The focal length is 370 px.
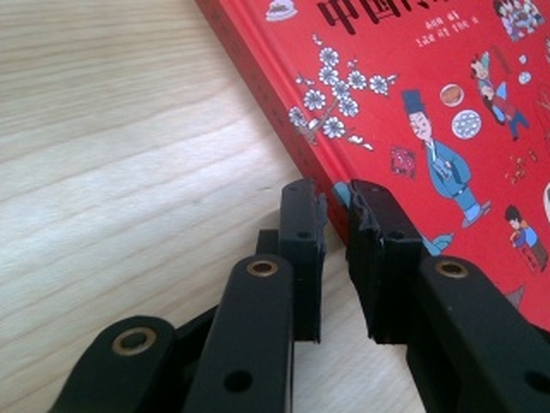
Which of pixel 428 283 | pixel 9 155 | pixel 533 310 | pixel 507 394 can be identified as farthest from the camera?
pixel 533 310

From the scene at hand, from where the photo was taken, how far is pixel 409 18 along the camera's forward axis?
13.1 centimetres

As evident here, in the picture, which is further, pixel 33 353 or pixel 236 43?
pixel 236 43

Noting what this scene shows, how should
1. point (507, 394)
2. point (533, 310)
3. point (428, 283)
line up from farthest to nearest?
1. point (533, 310)
2. point (428, 283)
3. point (507, 394)

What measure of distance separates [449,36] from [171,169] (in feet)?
0.376

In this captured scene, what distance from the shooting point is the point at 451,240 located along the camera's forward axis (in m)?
0.107

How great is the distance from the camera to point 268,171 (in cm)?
11.6

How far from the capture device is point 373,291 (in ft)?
0.245

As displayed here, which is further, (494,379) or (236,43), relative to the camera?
(236,43)

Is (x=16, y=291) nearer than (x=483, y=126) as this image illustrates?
Yes

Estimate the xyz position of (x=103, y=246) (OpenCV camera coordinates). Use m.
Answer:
(-0.042, 0.010, 0.094)

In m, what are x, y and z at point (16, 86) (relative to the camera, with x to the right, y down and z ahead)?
(-0.065, -0.030, 0.096)

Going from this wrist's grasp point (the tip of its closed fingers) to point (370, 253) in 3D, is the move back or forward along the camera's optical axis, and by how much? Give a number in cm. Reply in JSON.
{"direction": "back", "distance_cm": 3.5}

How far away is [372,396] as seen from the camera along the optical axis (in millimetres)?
110

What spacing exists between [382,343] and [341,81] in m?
0.071

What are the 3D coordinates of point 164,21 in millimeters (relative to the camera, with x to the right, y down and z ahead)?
(-34, -57, 116)

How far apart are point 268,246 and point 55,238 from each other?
0.168ft

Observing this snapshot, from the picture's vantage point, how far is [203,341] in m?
0.069

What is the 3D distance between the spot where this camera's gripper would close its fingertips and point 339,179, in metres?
0.016

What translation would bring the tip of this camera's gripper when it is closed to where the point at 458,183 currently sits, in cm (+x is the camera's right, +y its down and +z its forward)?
(4.3, -0.9, 0.6)

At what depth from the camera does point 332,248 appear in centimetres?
10.3

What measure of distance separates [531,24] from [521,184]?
9.2cm

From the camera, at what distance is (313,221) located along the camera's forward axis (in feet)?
0.256

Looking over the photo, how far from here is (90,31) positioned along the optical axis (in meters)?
0.107

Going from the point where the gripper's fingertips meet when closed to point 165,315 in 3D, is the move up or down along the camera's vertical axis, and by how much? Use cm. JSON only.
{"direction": "down", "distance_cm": 2.6}

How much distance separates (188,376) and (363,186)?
57 mm

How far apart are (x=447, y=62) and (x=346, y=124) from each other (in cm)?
6.1
